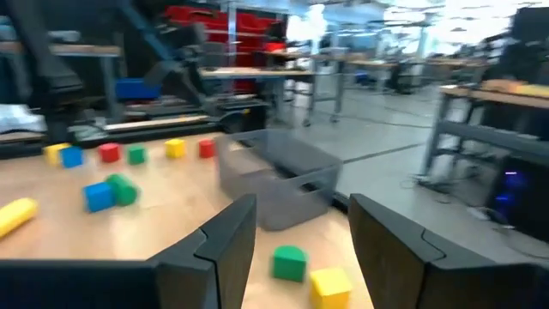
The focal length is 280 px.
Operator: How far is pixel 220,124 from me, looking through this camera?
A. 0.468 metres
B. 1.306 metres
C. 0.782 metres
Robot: C
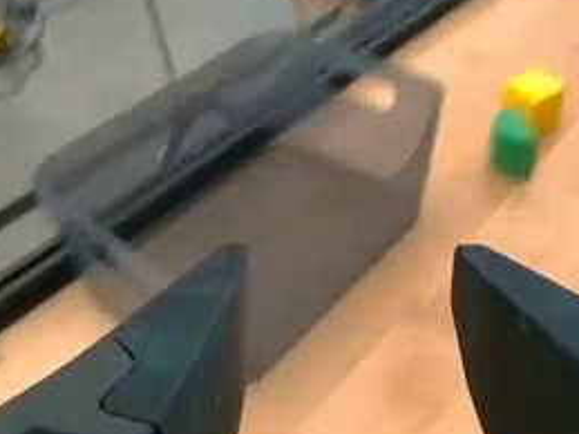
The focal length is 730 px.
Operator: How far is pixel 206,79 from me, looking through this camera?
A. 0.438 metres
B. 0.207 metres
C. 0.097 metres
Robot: A
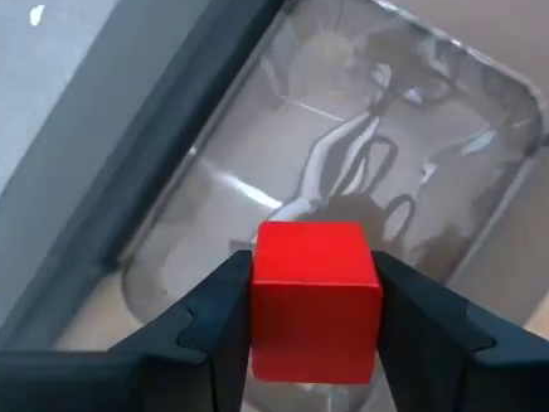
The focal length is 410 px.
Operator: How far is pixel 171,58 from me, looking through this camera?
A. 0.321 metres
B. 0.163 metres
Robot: B
